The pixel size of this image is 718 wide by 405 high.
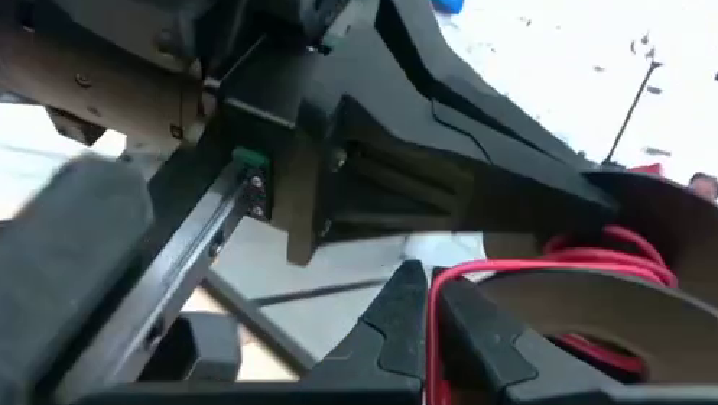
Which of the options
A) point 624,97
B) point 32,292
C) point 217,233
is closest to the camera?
point 32,292

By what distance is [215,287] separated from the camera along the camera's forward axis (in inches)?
22.93

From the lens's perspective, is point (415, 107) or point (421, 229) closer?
point (415, 107)

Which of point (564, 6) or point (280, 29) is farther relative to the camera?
point (564, 6)

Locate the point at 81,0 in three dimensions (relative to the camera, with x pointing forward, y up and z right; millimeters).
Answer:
(105, 44, -61)

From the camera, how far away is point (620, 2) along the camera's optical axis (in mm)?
3089

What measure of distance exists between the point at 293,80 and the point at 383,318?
54 millimetres

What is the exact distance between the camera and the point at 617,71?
121.75 inches

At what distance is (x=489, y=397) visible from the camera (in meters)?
0.064

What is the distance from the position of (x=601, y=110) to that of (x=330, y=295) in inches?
88.92

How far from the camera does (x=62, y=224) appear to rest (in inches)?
2.54

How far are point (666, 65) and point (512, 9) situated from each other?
3.963 ft

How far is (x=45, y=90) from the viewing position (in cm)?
12.8

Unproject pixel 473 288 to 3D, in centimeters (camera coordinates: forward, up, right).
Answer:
(9.1, -1.7, 2.2)

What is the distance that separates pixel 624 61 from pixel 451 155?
141.09 inches

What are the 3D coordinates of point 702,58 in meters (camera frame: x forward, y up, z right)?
(2.760, 0.890, 2.128)

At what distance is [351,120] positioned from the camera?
10.1 centimetres

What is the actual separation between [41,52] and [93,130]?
0.082ft

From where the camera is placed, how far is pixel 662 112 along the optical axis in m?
2.908

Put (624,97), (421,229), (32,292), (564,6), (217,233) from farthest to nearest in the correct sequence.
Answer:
(564,6) > (624,97) > (421,229) > (217,233) > (32,292)

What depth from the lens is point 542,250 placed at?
4.99 inches

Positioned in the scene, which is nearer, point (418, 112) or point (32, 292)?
point (32, 292)
